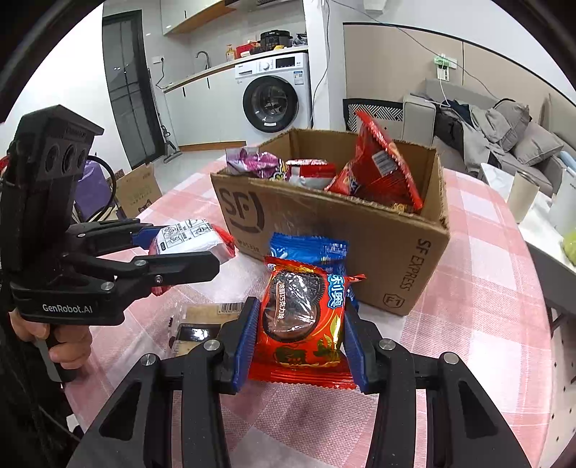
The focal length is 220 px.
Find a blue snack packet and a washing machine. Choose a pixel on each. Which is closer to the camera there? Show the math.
Blue snack packet: at (309, 248), depth ≈ 13.4 cm
Washing machine: at (274, 93), depth ≈ 151.9 cm
Depths: 13.4 < 151.9
Answer: blue snack packet
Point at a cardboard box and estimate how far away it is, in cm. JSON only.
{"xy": [377, 244], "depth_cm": 15.1}
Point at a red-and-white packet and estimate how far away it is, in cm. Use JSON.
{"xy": [311, 169], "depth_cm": 23.1}
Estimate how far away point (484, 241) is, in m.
0.251
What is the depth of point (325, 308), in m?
0.109
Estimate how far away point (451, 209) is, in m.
0.312
